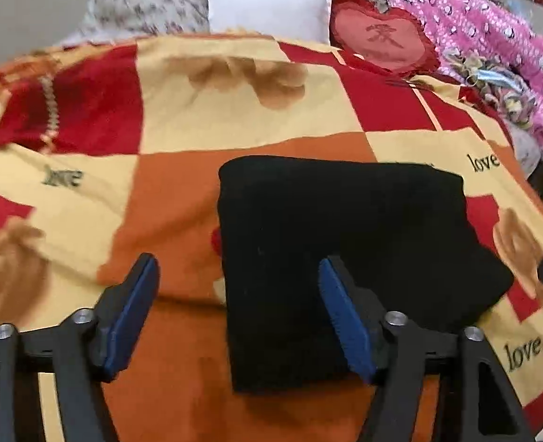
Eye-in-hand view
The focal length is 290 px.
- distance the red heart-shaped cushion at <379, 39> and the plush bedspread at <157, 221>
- 927mm
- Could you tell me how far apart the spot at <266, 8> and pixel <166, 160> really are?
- 710mm
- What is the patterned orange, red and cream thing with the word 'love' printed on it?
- It looks like a soft blanket or bedspread.
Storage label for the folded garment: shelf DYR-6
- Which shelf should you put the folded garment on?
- The folded garment should go on shelf DYR-6.
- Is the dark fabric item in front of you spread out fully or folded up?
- It is folded up into a compact shape.
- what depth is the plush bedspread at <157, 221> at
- 214mm
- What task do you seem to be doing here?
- Folding clothing on a bed
